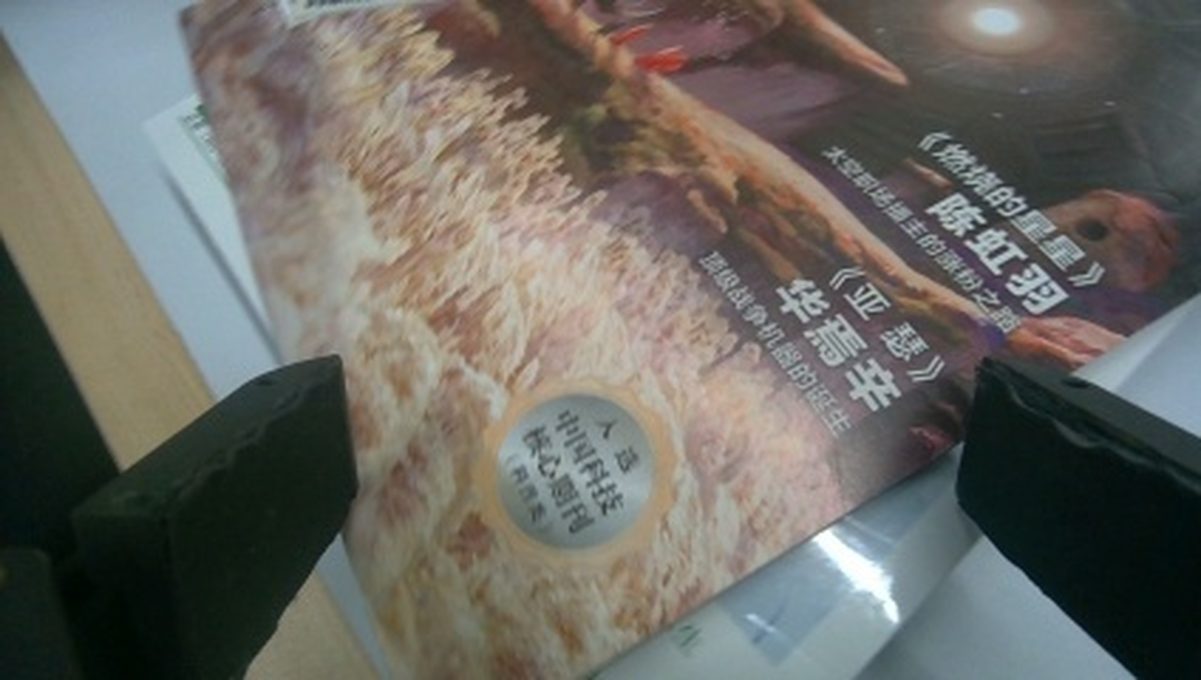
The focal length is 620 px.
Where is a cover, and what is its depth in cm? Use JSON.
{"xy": [661, 233], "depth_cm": 12.7}
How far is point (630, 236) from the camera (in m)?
0.127
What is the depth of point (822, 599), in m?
0.098
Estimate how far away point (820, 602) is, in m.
0.098
